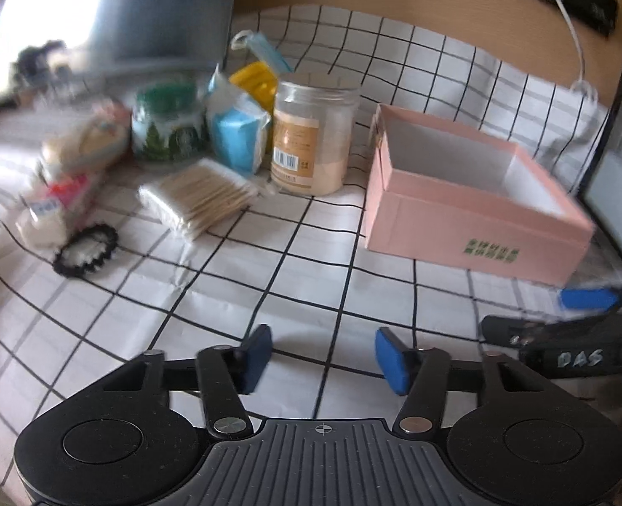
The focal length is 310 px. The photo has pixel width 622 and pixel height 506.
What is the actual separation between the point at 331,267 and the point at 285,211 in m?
0.07

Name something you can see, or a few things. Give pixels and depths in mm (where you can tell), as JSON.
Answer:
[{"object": "clear plastic jar", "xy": [313, 139]}, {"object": "blue tissue pack", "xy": [236, 137], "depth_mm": 274}, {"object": "white cable", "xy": [574, 42]}, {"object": "green glass jar", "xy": [169, 122]}, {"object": "black hair tie", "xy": [86, 251]}, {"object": "empty pink box", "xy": [473, 214], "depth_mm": 212}]

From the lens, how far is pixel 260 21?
1.213 feet

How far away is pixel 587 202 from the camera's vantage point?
324mm

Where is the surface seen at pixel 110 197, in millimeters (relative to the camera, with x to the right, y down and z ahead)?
(-195, -55, 260)

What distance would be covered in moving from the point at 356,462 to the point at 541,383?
0.06 meters

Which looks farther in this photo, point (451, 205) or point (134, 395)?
point (451, 205)

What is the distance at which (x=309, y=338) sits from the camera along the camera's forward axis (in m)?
0.18

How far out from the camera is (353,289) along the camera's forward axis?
214mm

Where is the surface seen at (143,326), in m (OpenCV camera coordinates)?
(-0.102, 0.043, 0.169)

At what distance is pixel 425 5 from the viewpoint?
30.9cm

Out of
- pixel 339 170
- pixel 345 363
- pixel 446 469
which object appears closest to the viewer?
pixel 446 469

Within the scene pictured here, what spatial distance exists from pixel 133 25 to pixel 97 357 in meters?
0.41

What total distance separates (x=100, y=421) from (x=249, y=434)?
0.04m

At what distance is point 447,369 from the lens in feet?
0.27

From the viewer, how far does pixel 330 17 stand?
35.3 centimetres

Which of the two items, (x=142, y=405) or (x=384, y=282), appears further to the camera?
(x=384, y=282)

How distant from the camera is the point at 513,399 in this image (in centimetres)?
6.1
